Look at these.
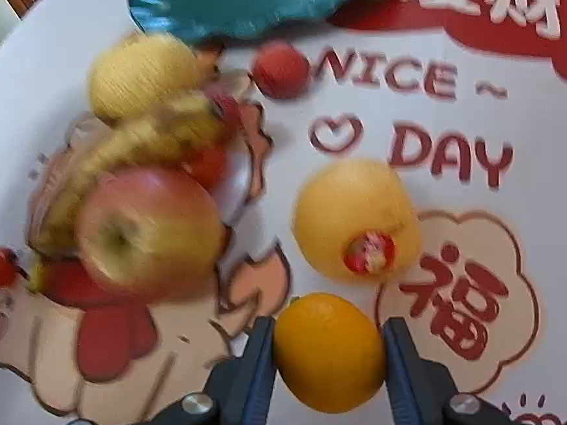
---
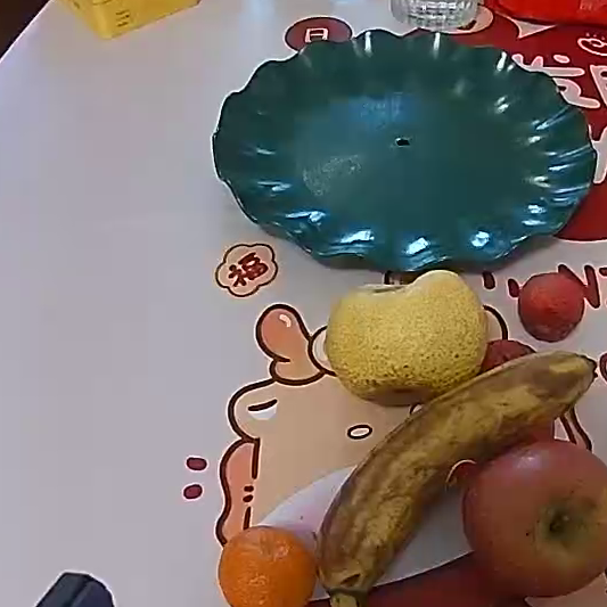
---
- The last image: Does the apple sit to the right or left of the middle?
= right
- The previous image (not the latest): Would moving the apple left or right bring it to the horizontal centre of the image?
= right
